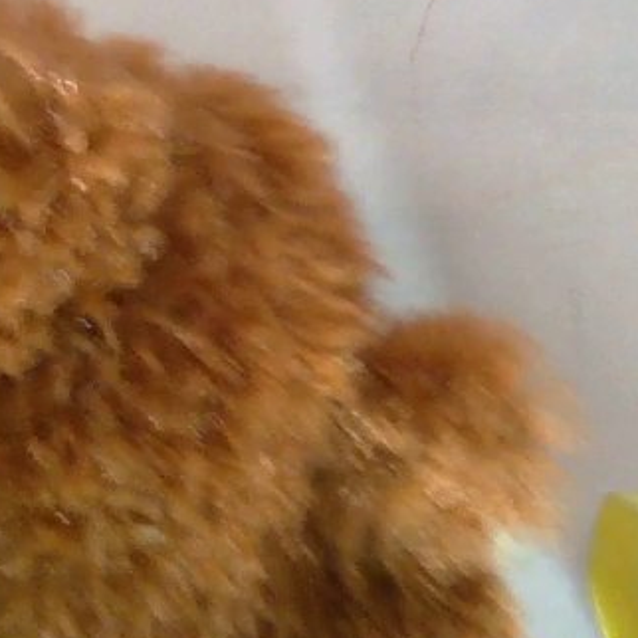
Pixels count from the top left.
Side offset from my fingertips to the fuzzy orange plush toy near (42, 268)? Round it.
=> Approximately 1 in to the left.
